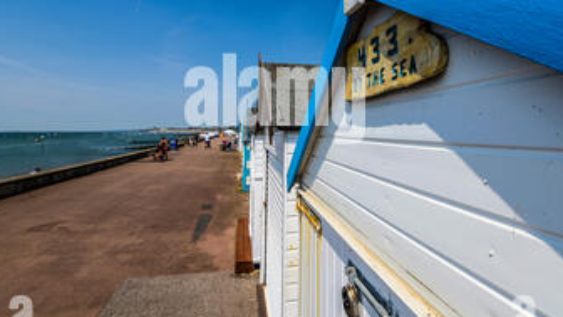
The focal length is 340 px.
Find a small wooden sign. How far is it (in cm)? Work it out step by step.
Pixel: (394, 57)
Opposite edges: (347, 79), (439, 37)
Span in the image = √((439 − 347)² + (79 − 37)²) = 101 px
Physical span ≈ 30.7 cm
Distance = focal length × physical span / span in the image = 340 × 30.7 / 101 = 103.3 cm
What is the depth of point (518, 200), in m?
0.76
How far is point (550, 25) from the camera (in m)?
0.68
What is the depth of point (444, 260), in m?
0.89
